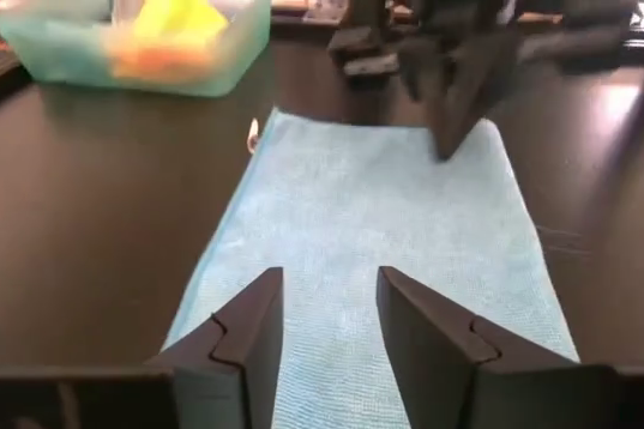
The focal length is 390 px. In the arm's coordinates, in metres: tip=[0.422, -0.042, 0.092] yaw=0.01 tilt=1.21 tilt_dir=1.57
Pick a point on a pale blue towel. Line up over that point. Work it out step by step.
Pale blue towel: pixel (348, 205)
Where the gripper would land: (316, 423)
Gap right in the image ≈ 0.028 m
Gap up in the image ≈ 0.144 m
Image right, in the arm's axes = (cos(yaw), sin(yaw)) = (cos(0.01), sin(0.01)) = (1.000, 0.010)
Image up, in the arm's axes = (-sin(yaw), cos(yaw)) = (-0.010, 1.000)
Move = gap right * image right + gap up * image up = 0.028 * (1.000, 0.010) + 0.144 * (-0.010, 1.000) = (0.027, 0.144) m
New position = tip + move = (0.422, -0.042) + (0.027, 0.144) = (0.449, 0.102) m
Length of the move = sqrt(0.027^2 + 0.144^2) = 0.147 m
Lined up to begin with (within 0.02 m)? 0.147 >= 0.02, so no
